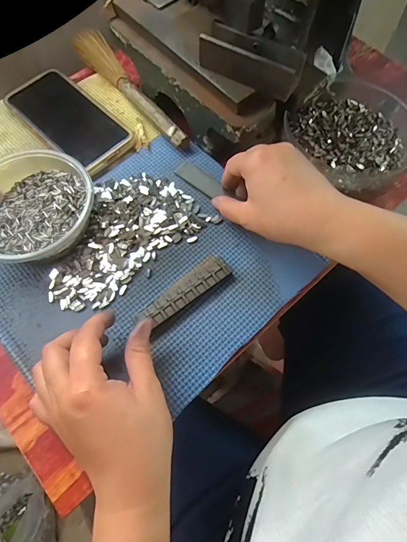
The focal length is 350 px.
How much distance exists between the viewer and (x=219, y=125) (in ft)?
1.087

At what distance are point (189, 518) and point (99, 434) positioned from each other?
245 millimetres

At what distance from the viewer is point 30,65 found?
561 mm

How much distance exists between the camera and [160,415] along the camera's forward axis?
242 mm

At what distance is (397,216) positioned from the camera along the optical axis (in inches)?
10.71

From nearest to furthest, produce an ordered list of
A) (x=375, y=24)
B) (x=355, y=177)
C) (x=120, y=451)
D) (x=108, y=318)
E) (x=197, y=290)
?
(x=120, y=451), (x=108, y=318), (x=197, y=290), (x=355, y=177), (x=375, y=24)

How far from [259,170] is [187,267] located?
111 millimetres

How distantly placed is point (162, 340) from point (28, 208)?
0.180 metres

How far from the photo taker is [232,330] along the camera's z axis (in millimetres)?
306

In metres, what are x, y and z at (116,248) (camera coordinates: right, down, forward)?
(-0.083, -0.021, 0.326)

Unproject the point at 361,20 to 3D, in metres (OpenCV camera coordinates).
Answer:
(0.345, -0.549, 0.755)

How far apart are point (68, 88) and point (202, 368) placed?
1.182ft

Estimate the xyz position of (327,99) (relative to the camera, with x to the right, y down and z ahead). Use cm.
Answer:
(14.7, -20.3, 40.8)

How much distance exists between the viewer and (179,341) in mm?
301

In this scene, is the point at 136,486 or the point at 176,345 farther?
the point at 176,345

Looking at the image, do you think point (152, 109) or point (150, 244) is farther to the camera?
point (152, 109)

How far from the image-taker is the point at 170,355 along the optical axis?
11.60 inches

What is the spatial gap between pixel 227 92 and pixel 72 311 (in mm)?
243

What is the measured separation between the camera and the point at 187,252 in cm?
33.6

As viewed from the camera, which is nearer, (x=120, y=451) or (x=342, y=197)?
(x=120, y=451)

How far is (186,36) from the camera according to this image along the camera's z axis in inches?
13.65

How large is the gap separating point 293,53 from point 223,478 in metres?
0.447

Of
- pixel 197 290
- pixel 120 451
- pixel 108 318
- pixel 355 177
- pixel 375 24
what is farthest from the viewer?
pixel 375 24
